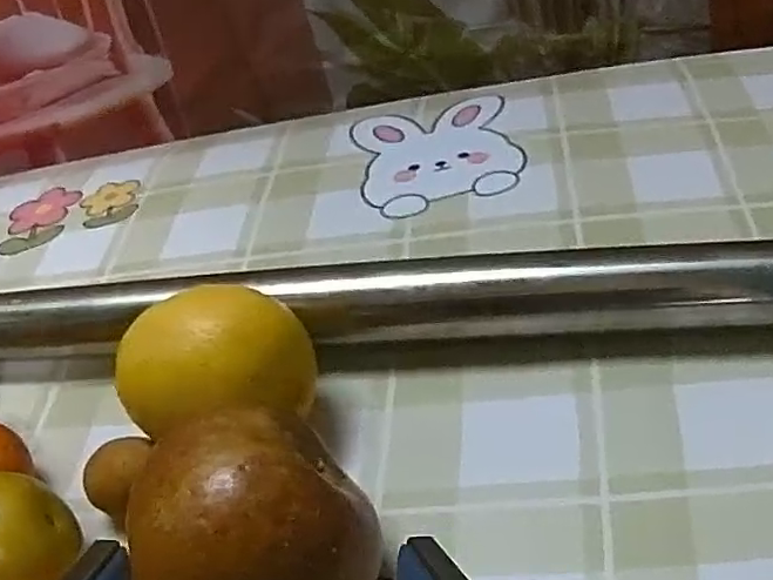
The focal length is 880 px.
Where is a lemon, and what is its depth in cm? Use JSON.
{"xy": [217, 361], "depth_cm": 24.2}
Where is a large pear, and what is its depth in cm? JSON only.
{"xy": [258, 548], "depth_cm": 18.9}
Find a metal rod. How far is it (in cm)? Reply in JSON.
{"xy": [657, 284], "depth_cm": 24.2}
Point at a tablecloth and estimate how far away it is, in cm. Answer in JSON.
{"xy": [716, 472], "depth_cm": 21.8}
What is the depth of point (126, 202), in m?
0.41
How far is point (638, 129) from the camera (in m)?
0.34
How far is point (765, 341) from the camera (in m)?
0.24
